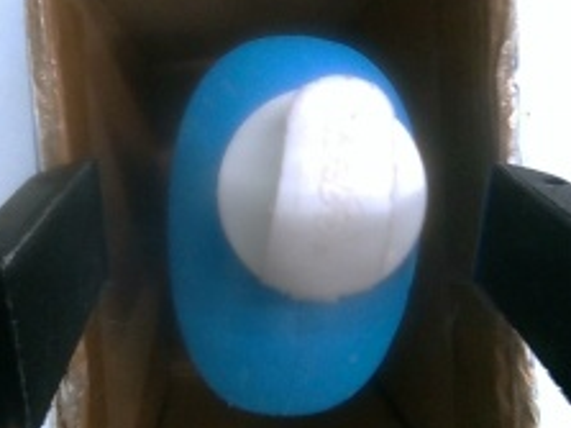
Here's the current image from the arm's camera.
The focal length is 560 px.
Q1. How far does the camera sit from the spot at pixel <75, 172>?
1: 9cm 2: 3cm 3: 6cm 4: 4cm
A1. 1

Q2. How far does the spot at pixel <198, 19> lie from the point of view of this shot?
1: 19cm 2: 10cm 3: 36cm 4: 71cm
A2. 1

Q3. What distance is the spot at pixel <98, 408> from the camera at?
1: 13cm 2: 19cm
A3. 1

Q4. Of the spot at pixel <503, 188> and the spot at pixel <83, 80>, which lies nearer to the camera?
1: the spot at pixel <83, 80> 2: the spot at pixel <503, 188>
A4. 2

